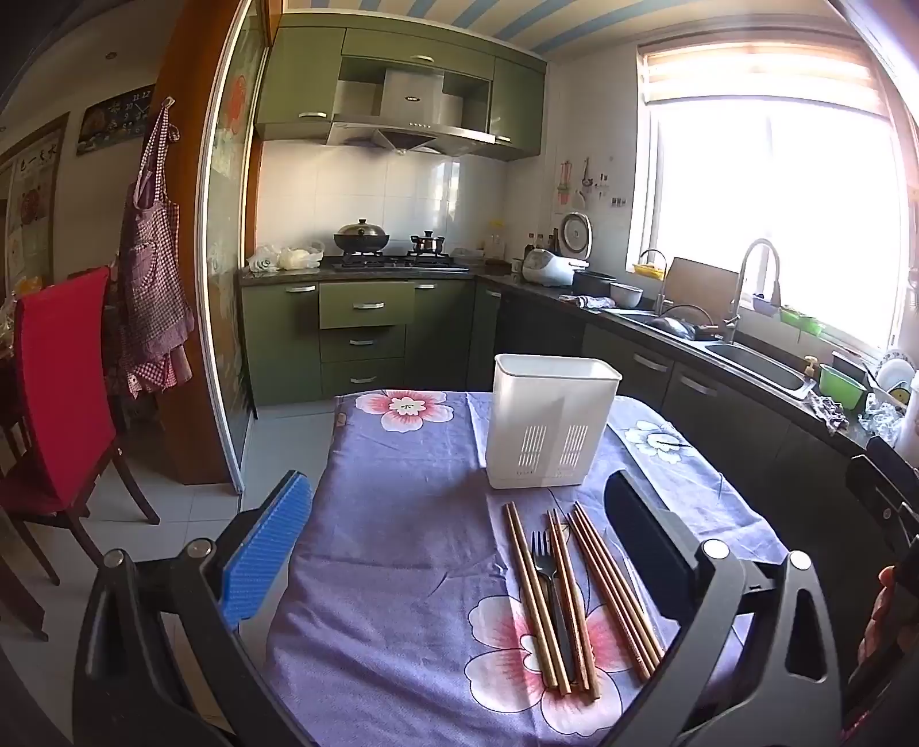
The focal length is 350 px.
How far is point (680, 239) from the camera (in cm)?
138.3
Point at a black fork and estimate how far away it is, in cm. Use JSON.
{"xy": [549, 586], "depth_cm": 28.2}
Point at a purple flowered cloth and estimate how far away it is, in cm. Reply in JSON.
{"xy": [402, 518], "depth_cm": 36.1}
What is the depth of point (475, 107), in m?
1.804
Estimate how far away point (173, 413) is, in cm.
104.0
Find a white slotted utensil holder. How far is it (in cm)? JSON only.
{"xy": [552, 423], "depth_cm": 38.3}
